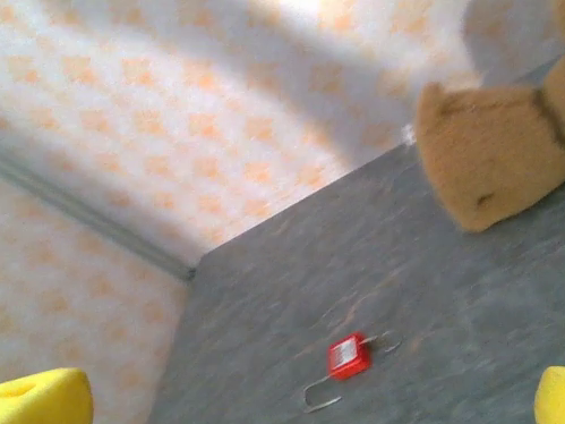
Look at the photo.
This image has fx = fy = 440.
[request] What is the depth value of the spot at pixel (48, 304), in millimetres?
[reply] approx. 820 millimetres
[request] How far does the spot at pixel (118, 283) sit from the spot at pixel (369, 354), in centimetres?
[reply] approx. 61.6 centimetres
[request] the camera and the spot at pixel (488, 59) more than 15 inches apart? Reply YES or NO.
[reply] YES
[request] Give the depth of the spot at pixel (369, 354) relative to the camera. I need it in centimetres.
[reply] approx. 49.6 centimetres
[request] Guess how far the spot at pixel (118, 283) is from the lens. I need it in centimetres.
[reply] approx. 93.0 centimetres
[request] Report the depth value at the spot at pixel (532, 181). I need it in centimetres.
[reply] approx. 41.0 centimetres
